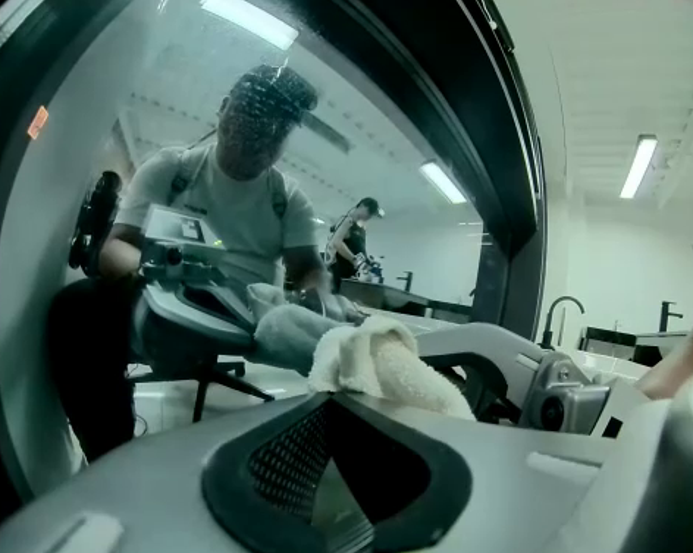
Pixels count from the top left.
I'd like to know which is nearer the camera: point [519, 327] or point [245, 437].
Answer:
point [245, 437]
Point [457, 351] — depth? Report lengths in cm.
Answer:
13.1 cm
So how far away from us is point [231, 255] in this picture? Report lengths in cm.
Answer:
45.4 cm
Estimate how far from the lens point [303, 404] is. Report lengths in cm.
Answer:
9.1 cm
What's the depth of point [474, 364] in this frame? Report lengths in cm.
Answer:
12.3 cm
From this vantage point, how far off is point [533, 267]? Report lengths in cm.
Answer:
48.3 cm
